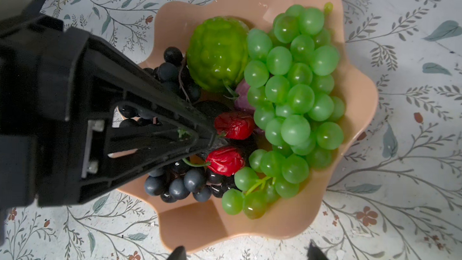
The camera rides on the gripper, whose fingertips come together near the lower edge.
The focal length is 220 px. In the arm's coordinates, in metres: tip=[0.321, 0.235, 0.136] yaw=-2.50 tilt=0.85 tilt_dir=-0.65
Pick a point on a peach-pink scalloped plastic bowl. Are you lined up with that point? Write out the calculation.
Peach-pink scalloped plastic bowl: pixel (195, 225)
Going straight down, the gripper lands at: (272, 243)
Error right in the picture ≈ -0.067 m
Error up in the picture ≈ 0.011 m
Picture right, in the arm's axes = (cos(yaw), sin(yaw)) = (cos(-2.50), sin(-2.50)) = (-0.801, -0.598)
Picture up, in the arm's axes = (-sin(yaw), cos(yaw)) = (0.598, -0.801)
Move = error right × picture right + error up × picture up = -0.067 × (-0.801, -0.598) + 0.011 × (0.598, -0.801) = (0.060, 0.031) m
Target = tip + move = (0.321, 0.235) + (0.060, 0.031) = (0.381, 0.266) m
Length of the move = √(0.060² + 0.031²) = 0.068 m
Lined up (within 0.02 m)? 0.068 ≥ 0.02, so no
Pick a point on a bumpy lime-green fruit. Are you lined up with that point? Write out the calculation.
Bumpy lime-green fruit: pixel (217, 55)
Going straight down, the gripper lands at: (272, 243)
Error right in the picture ≈ -0.039 m
Error up in the picture ≈ 0.144 m
Picture right, in the arm's axes = (cos(yaw), sin(yaw)) = (cos(-2.50), sin(-2.50)) = (-0.801, -0.598)
Picture up, in the arm's axes = (-sin(yaw), cos(yaw)) = (0.598, -0.801)
Move = error right × picture right + error up × picture up = -0.039 × (-0.801, -0.598) + 0.144 × (0.598, -0.801) = (0.117, -0.092) m
Target = tip + move = (0.321, 0.235) + (0.117, -0.092) = (0.438, 0.143) m
Length of the move = √(0.117² + (-0.092)²) = 0.149 m
Lined up (within 0.02 m)? 0.149 ≥ 0.02, so no
